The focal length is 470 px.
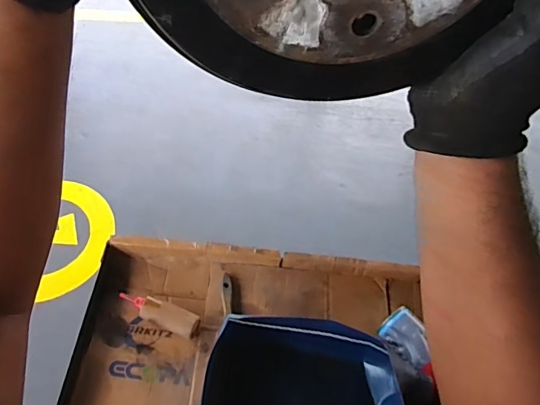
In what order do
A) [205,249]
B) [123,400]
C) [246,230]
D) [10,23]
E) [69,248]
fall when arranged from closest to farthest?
[10,23]
[123,400]
[205,249]
[69,248]
[246,230]

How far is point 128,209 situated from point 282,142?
0.803 m

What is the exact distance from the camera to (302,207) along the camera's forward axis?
2.113 m

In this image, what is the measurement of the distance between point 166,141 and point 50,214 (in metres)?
2.123

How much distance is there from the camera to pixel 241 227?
211.8cm

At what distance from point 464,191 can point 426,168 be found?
1.14 inches

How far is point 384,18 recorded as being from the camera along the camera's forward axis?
25.0 cm

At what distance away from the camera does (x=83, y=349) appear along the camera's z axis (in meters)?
0.809

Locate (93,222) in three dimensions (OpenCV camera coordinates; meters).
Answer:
(-0.777, 0.087, 2.002)

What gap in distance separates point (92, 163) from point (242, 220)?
0.778 meters

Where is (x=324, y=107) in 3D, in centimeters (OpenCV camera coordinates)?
(25.8, -46.5, 238.1)

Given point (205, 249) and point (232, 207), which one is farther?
point (232, 207)

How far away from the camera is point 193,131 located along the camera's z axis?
94.71 inches

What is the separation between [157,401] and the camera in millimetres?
784

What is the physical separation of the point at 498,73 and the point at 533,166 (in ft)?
8.834

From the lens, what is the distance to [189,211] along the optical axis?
2152mm

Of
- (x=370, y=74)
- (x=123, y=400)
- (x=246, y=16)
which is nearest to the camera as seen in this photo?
(x=246, y=16)

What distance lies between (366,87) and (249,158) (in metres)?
1.996

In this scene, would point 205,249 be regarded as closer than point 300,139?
Yes

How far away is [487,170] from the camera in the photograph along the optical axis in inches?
11.50

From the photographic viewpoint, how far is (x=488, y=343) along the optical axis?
32.2 cm

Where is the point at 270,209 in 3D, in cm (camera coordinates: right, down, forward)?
(-0.6, 3.0, 215.4)
